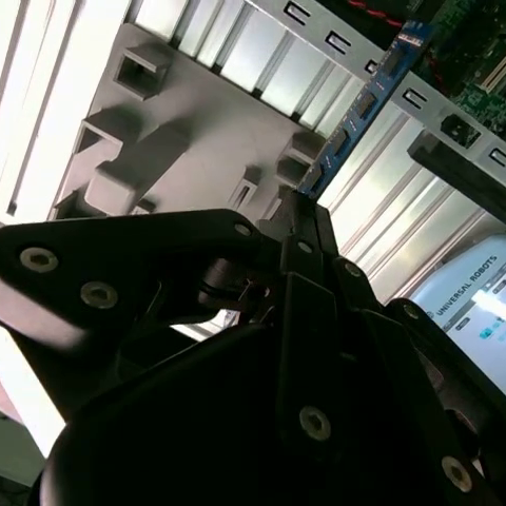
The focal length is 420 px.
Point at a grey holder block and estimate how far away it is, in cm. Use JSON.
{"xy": [144, 63], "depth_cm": 31.6}
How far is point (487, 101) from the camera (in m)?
0.337
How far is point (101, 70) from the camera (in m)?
0.361
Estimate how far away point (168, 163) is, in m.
0.337
